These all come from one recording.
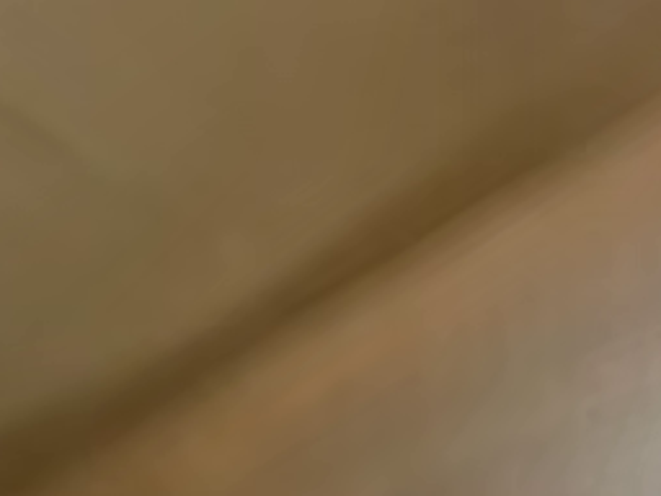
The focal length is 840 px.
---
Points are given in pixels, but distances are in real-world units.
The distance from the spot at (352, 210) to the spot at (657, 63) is 20.2 centimeters.
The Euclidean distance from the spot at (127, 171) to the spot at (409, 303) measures 22.3 centimeters.
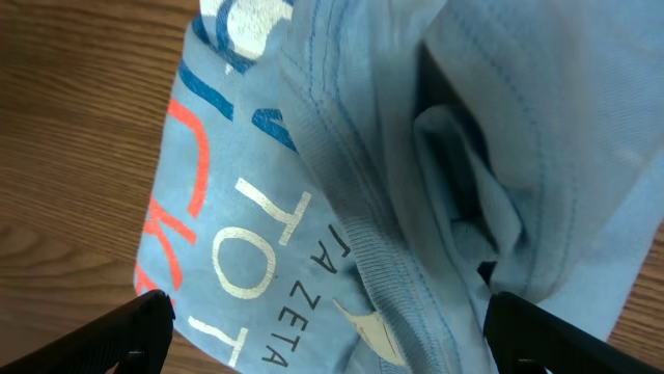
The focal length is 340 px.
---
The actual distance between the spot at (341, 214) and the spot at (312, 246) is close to 3.5 centimeters.
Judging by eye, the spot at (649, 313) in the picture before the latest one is 49.8 centimeters from the camera.
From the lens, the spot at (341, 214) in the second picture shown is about 11.3 centimeters away.
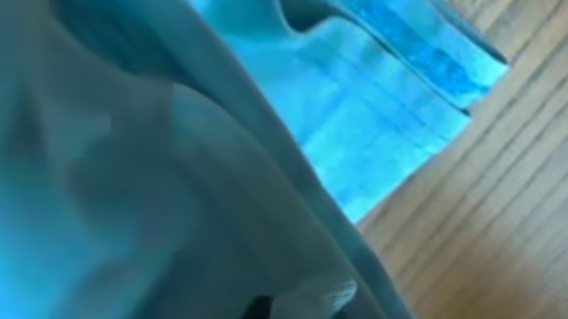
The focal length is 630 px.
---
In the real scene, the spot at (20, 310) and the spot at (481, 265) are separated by 15.7 centimeters, point to point.
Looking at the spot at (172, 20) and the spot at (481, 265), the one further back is the spot at (481, 265).
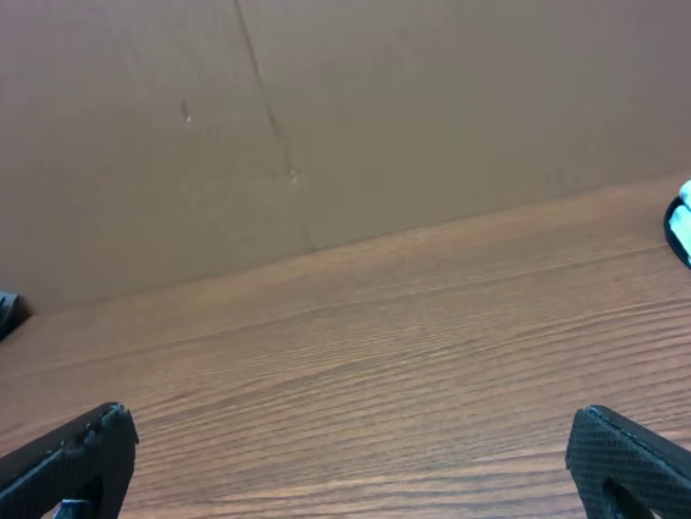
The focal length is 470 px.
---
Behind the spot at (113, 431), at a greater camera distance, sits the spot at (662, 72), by 43.9 centimeters.
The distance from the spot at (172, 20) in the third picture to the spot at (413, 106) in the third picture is 7.5 centimeters.
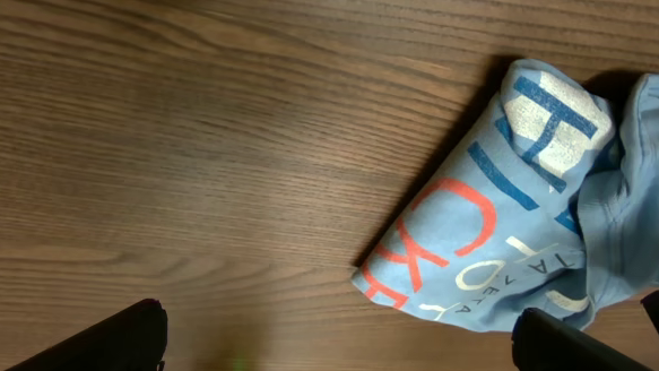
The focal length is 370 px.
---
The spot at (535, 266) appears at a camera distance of 24.4 centimeters.
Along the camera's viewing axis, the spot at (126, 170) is 21.9 centimeters out.
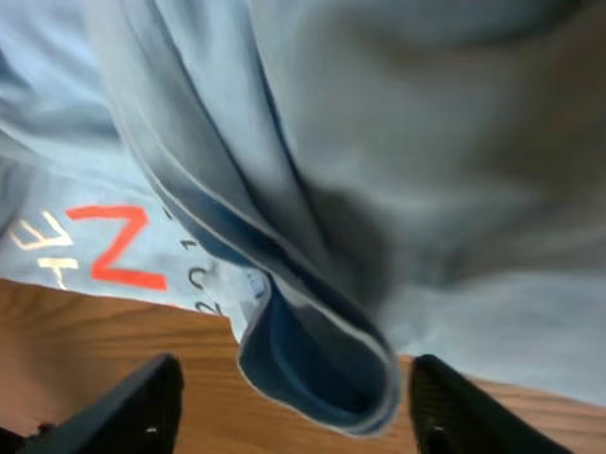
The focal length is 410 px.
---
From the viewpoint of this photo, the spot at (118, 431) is 6.3 centimeters away.
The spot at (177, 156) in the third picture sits 14.6 centimeters from the camera.
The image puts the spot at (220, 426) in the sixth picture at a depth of 27.4 centimeters.
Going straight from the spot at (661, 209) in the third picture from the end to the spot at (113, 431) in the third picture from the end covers 57.5 centimeters.
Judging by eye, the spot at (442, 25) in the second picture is 10.2 centimeters from the camera.
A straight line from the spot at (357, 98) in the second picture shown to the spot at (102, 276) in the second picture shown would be 22.1 centimeters long.
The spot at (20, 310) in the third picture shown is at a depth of 17.6 centimeters.
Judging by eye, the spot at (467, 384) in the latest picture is 7.6 centimeters from the camera.
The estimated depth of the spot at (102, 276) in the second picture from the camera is 22.6 centimeters.
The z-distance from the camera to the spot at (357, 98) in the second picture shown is 10.6 centimeters.
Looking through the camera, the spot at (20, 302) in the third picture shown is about 17.4 centimeters away.
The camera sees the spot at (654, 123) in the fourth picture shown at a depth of 55.2 centimeters.
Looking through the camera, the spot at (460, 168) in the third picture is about 20.7 centimeters away.
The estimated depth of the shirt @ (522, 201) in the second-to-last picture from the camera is 20.3 centimeters.
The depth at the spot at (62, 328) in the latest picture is 29.6 centimeters.
